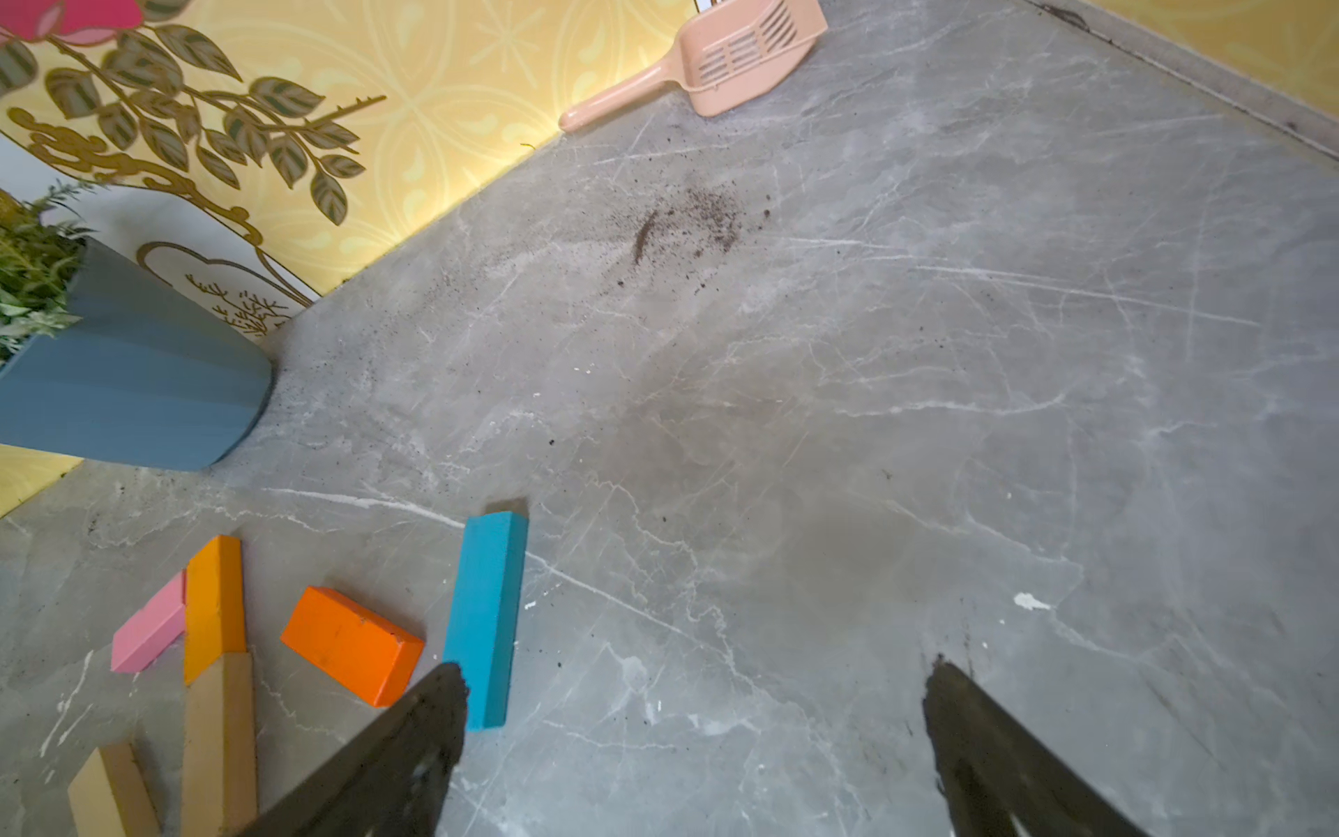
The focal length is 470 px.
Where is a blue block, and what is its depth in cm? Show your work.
Location: (485, 616)
Opposite edges: (449, 617), (517, 624)
Apparent span = sqrt((517 - 449)**2 + (624 - 617)**2) = 68 px
Actual span ~ 3.3 cm
Depth = focal length * actual span / apparent span = 470 * 3.3 / 68 = 22.8 cm
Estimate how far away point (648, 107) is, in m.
0.371
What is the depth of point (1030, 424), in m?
0.187
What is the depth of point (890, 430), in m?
0.205
